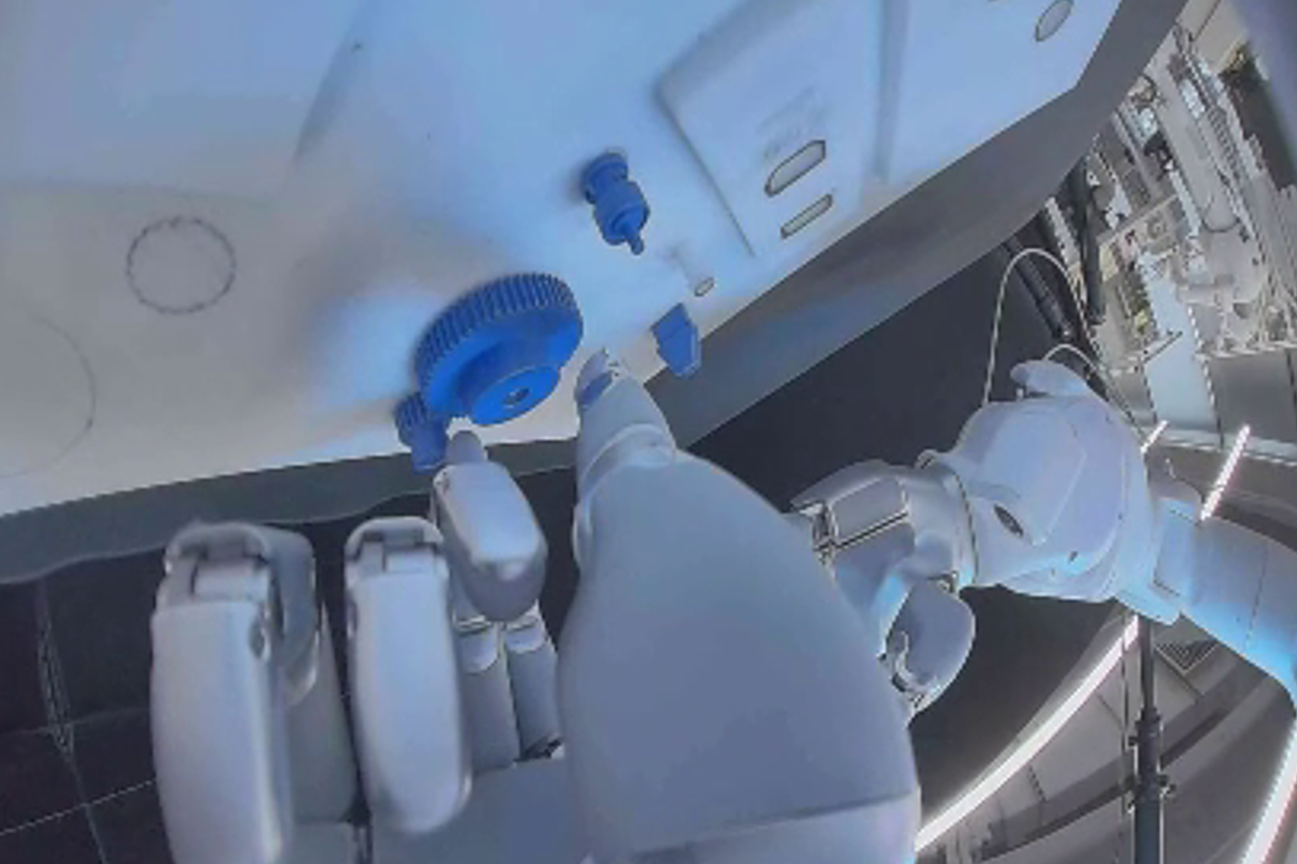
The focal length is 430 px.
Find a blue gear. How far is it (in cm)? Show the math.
Location: (498, 349)
Opposite edges: (422, 390), (579, 311)
Size in pixels = sqrt((579 - 422)**2 + (390 - 311)**2) = 176 px
Real size ~ 5.6 cm
Distance = focal length * real size / size in pixels = 430 * 5.6 / 176 = 13.7 cm
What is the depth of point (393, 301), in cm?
10.8
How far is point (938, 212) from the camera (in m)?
0.219
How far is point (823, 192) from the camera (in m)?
0.138
